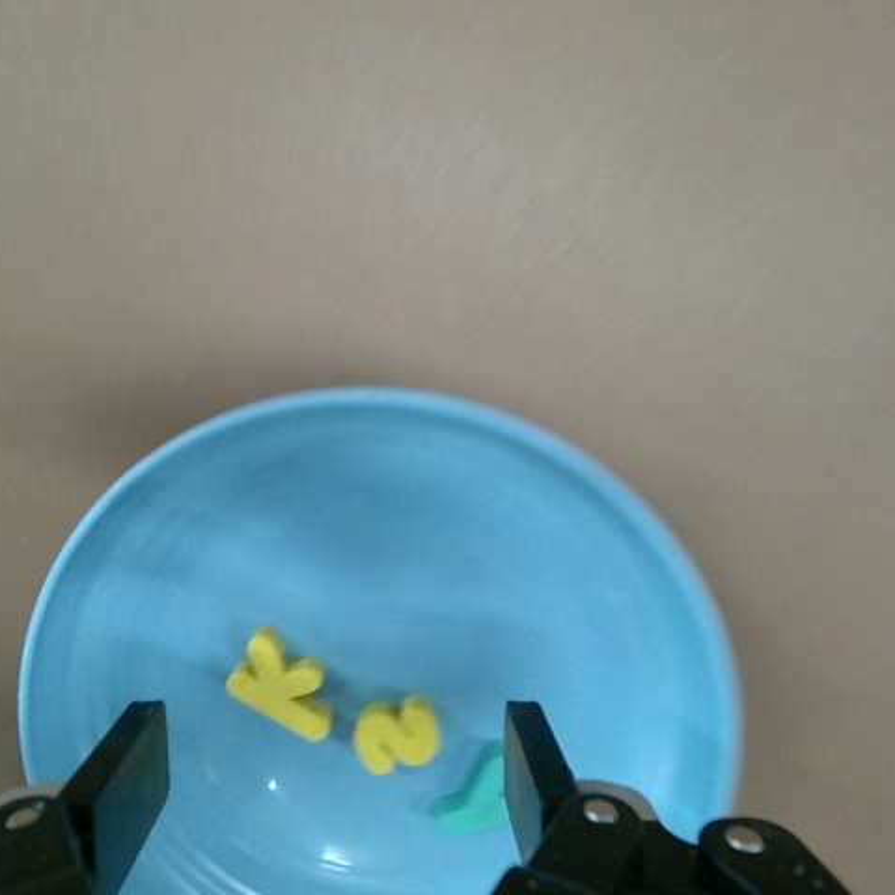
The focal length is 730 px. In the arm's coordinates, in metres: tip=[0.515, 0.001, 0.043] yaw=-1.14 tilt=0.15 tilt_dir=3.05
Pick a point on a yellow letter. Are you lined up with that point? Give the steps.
Yellow letter: at (388, 737)
Going straight down, the gripper lands at: (358, 627)
Gap right in the picture ≈ 0.009 m
Gap up in the picture ≈ -0.031 m
Picture right, in the arm's axes = (cos(yaw), sin(yaw)) = (cos(-1.14), sin(-1.14)) = (0.418, -0.909)
Picture up, in the arm's axes = (-sin(yaw), cos(yaw)) = (0.909, 0.418)
Move = gap right * picture right + gap up * picture up = 0.009 * (0.418, -0.909) + (-0.031) * (0.909, 0.418) = (-0.024, -0.021) m
Target = tip + move = (0.515, 0.001) + (-0.024, -0.021) = (0.491, -0.020) m
Length of the move = sqrt((-0.024)^2 + (-0.021)^2) = 0.032 m
Lined up (within 0.02 m)? 0.032 >= 0.02, so no
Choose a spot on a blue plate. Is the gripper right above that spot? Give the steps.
Blue plate: at (426, 545)
Going straight down, the gripper lands at: (358, 627)
Gap right in the picture ≈ 0.019 m
Gap up in the picture ≈ 0.025 m
Picture right, in the arm's axes = (cos(yaw), sin(yaw)) = (cos(-1.14), sin(-1.14)) = (0.418, -0.909)
Picture up, in the arm's axes = (-sin(yaw), cos(yaw)) = (0.909, 0.418)
Move = gap right * picture right + gap up * picture up = 0.019 * (0.418, -0.909) + 0.025 * (0.909, 0.418) = (0.031, -0.007) m
Target = tip + move = (0.515, 0.001) + (0.031, -0.007) = (0.546, -0.006) m
Length of the move = sqrt(0.031^2 + (-0.007)^2) = 0.032 m
Lined up (within 0.02 m)? 0.032 >= 0.02, so no
